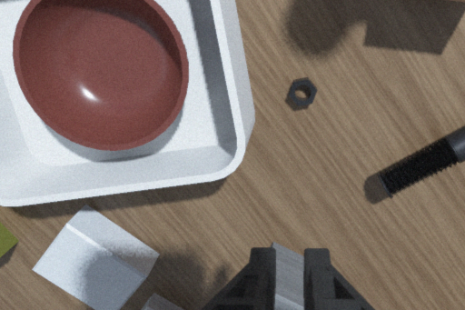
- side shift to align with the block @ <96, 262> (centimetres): left: 10.4
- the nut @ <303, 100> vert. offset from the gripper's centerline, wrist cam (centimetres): up: 1.1
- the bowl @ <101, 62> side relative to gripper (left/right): left
